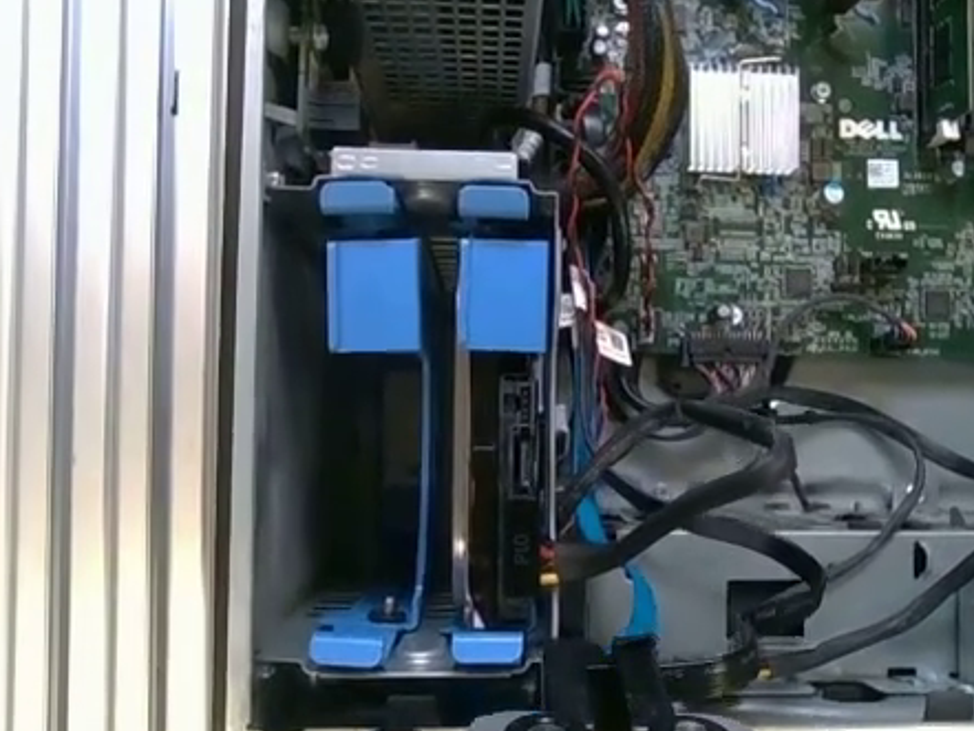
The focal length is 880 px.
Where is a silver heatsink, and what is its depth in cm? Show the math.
Pixel: (745, 109)
Edge pixels: (744, 62), (744, 175)
Apparent size = 175 - 62 = 113 px
Real size ≈ 4.6 cm
Depth = focal length · real size / apparent size = 880 · 4.6 / 113 = 35.8 cm
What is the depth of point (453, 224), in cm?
21.3
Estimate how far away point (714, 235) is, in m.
0.35
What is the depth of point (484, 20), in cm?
24.7
